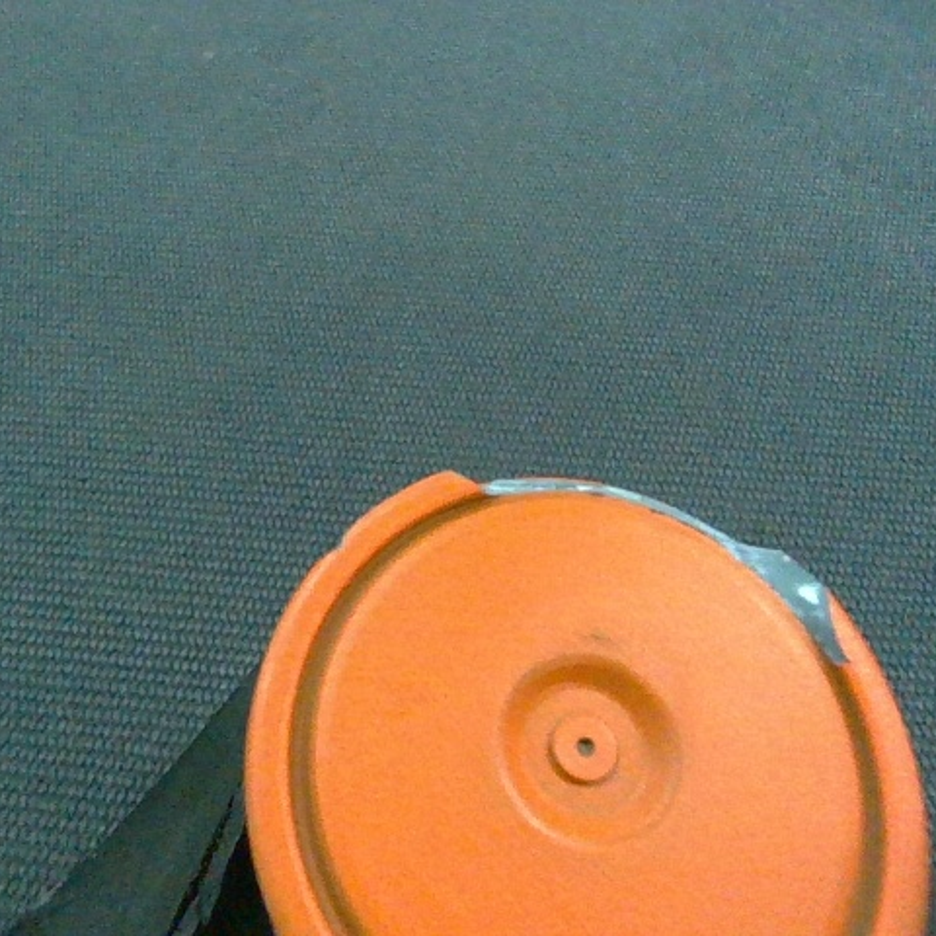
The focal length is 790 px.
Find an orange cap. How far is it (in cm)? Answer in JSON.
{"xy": [556, 710], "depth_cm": 6.3}
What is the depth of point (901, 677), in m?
0.135
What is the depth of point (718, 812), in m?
0.061
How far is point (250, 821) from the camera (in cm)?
6.1
